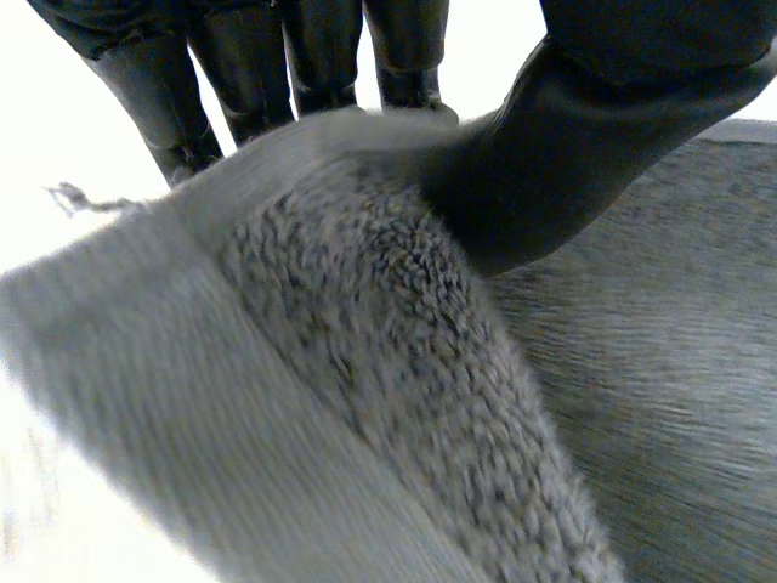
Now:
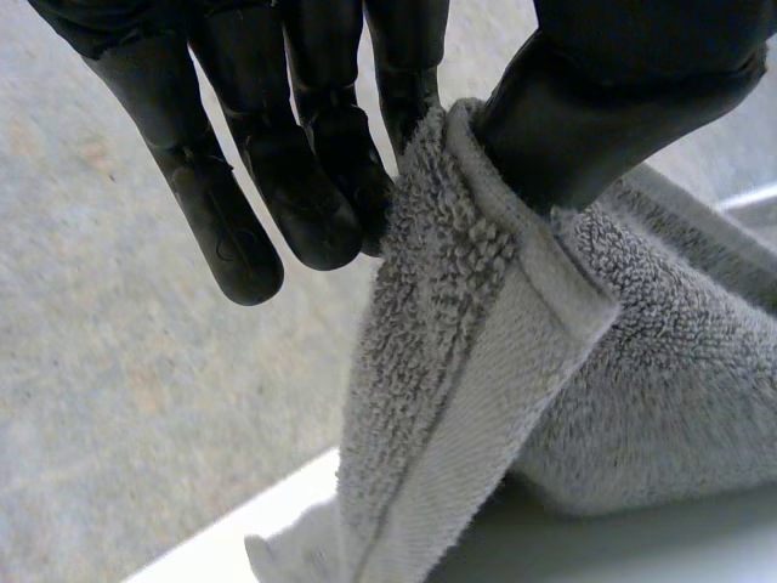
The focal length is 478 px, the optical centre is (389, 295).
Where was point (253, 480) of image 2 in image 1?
out of view
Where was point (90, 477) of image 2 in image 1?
out of view
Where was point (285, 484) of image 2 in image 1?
out of view
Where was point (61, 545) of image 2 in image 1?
out of view
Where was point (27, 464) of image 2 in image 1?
out of view
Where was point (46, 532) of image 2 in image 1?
out of view
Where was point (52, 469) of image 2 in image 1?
out of view
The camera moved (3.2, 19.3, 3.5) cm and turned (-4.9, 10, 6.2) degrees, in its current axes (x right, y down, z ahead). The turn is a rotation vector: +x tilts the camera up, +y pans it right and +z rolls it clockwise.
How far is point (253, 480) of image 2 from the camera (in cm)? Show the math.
Same point in image 1: out of view, so can't triangulate
Estimated depth ~ 51.5 cm
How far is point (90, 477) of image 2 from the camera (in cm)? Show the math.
Same point in image 1: out of view, so can't triangulate
Estimated depth ~ 46.1 cm
